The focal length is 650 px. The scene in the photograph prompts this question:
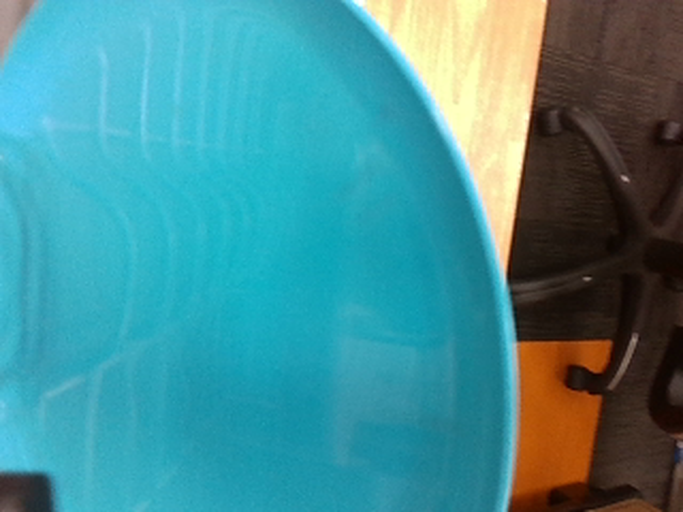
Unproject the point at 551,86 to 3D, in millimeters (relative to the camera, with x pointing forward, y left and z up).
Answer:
(1293, -392, 332)

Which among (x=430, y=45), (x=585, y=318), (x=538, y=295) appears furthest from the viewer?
(x=585, y=318)

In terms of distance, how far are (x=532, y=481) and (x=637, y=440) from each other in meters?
0.346

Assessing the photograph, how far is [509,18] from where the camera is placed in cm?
32.7

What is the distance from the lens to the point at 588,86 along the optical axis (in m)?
1.340

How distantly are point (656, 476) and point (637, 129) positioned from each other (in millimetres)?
907

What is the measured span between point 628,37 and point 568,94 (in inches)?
7.94

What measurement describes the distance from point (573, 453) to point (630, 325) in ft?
1.222

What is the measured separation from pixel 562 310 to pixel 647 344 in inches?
12.41

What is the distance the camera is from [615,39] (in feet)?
4.449

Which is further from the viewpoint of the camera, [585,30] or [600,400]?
[600,400]

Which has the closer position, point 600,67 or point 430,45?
point 430,45

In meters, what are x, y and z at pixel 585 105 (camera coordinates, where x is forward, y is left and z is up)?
(1.348, -0.479, 0.307)

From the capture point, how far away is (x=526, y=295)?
1.241 meters

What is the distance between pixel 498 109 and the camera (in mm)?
335

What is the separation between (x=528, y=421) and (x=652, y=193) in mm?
589

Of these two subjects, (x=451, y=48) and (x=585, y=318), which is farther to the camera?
(x=585, y=318)

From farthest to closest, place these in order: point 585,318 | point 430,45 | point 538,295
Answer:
point 585,318 → point 538,295 → point 430,45

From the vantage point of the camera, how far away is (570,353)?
146.3 cm

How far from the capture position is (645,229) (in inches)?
50.39

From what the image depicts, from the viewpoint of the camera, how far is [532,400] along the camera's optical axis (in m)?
1.433

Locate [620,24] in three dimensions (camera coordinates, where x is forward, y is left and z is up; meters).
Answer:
(1.356, -0.552, 0.476)

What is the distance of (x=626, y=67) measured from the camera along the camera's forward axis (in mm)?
1385
